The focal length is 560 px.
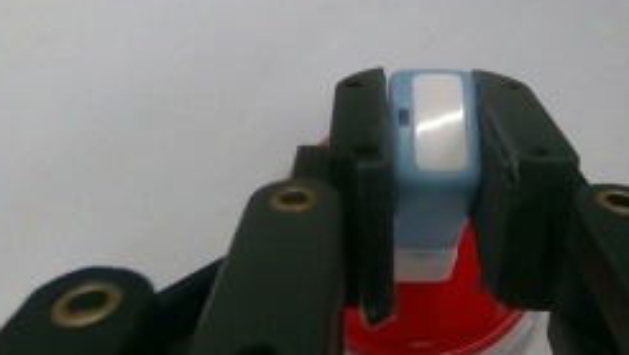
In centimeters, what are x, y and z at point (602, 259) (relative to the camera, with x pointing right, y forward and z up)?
(3.6, 6.5, -1.0)

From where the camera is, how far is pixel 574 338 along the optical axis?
76 mm

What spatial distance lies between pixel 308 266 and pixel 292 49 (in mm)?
151

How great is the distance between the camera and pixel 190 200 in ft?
0.579

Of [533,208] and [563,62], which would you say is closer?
[533,208]

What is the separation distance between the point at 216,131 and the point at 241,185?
0.023 metres

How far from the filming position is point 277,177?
179 mm

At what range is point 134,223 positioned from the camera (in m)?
0.174

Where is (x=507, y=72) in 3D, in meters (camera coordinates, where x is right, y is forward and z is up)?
(0.071, 0.195, 0.038)

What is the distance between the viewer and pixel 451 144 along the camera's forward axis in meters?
0.097

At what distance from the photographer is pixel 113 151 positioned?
0.614ft

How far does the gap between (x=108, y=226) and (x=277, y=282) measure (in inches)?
4.86

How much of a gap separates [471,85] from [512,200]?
0.031 metres

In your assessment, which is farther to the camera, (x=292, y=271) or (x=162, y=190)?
(x=162, y=190)

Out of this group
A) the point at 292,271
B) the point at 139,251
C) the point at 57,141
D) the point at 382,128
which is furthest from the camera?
the point at 57,141

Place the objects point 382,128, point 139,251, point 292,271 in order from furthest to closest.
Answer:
point 139,251
point 382,128
point 292,271

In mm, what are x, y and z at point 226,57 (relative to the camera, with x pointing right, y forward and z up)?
(-31, 205, 44)

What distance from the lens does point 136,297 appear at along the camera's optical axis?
0.065m

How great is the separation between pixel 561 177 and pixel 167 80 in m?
0.155

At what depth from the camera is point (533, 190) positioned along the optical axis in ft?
0.260

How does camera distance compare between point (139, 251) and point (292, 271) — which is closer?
point (292, 271)

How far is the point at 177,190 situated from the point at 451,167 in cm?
10.6

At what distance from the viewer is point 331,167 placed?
8.7cm
